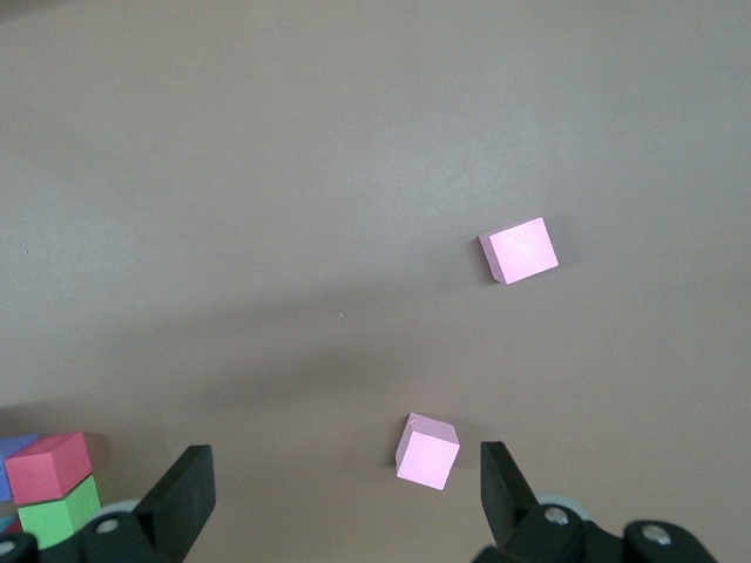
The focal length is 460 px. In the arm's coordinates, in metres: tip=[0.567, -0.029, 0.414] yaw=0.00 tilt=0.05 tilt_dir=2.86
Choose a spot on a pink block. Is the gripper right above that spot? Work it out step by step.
Pink block: at (428, 446)
Where the gripper would land: (381, 296)
Offset right in the image ≈ 0.056 m
Offset up in the image ≈ -0.173 m
Image right, in the arm's axes = (cos(yaw), sin(yaw)) = (cos(0.00), sin(0.00)) = (1.000, 0.000)
Image up, in the arm's axes = (-sin(yaw), cos(yaw)) = (0.000, 1.000)
Move = offset right · image right + offset up · image up = 0.056 · (1.000, 0.000) + (-0.173) · (0.000, 1.000) = (0.056, -0.173) m
Goal = tip + move = (0.567, -0.029) + (0.056, -0.173) = (0.623, -0.202) m
Length of the move = √(0.056² + (-0.173)²) = 0.182 m
Lined up (within 0.02 m)? 0.182 ≥ 0.02, so no
